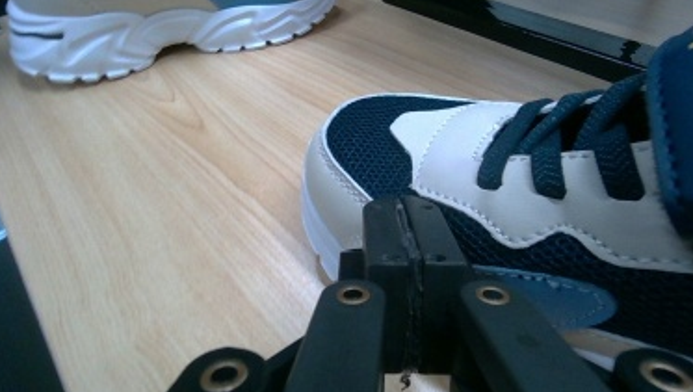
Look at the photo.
closest to cam between the spot at pixel (103, 268) and the spot at pixel (480, 162)?

The spot at pixel (480, 162)

What depth does the camera see the spot at pixel (242, 320) at? No need to be exact.

~142 mm

Is the spot at pixel (320, 75) nearer to the point the photo was taken from than the spot at pixel (537, 242)? (yes/no)

No

how far away is the spot at pixel (591, 222) from the camera in this shot
No need to be exact.

~97 mm

Distance of the spot at pixel (342, 175) from the lens? No need to be exact.

~118 mm

Not the pixel distance, the real one: how far is the spot at pixel (591, 222) from the spot at pixel (242, 320)? No need to be exact.

~113 mm

